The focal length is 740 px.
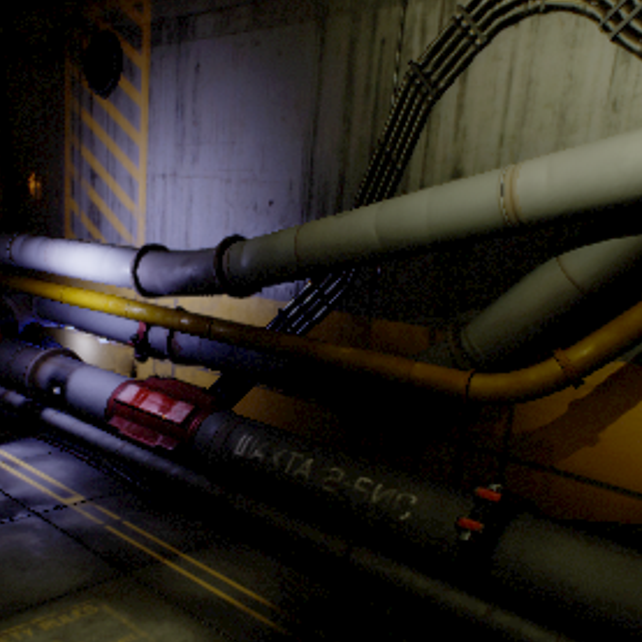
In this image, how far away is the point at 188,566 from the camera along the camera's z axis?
600 cm

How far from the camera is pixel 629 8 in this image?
6114mm

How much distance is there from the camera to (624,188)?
5.04 meters

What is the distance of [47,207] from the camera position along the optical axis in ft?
38.7

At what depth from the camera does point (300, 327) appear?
842 cm

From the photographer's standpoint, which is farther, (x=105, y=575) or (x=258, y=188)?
(x=258, y=188)

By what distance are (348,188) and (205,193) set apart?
225cm

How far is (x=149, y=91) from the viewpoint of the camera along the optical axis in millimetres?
9945

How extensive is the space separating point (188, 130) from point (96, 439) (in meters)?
4.01

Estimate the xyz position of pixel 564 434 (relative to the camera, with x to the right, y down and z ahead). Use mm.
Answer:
(2060, 1010, 6555)

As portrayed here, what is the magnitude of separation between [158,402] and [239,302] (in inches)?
63.5

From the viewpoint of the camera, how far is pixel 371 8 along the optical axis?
7657 mm

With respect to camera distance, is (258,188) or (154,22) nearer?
(258,188)

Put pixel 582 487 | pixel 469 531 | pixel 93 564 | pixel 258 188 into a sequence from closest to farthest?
pixel 469 531, pixel 93 564, pixel 582 487, pixel 258 188

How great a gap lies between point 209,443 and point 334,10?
15.0 ft

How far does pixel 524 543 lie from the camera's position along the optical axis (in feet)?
18.2

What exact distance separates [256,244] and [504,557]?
3.59 m

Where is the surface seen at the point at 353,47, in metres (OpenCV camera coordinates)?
(0.27, -2.67, 7.82)

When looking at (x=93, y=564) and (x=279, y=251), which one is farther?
(x=279, y=251)

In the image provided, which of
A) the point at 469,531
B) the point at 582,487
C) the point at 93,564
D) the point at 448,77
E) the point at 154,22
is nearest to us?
the point at 469,531

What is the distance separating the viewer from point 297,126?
833 cm

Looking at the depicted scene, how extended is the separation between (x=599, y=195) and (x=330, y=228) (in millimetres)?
2231

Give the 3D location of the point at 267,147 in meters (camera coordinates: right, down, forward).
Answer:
(-0.65, -1.92, 8.63)
